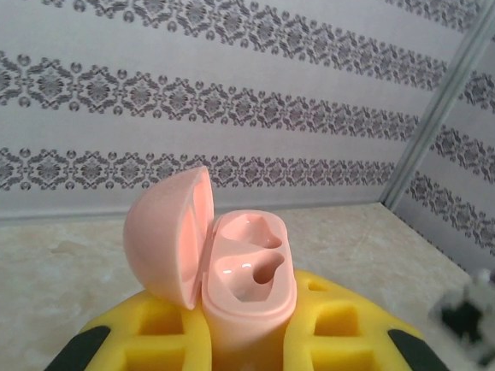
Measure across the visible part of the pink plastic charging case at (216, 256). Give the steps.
Physical size ≈ 3.9 cm
Edge pixels: (136, 202), (293, 308)
Size in the image = √((293 - 136)² + (308 - 202)²) = 189 px
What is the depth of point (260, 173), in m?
0.70
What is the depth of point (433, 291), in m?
0.62
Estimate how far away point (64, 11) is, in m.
0.41
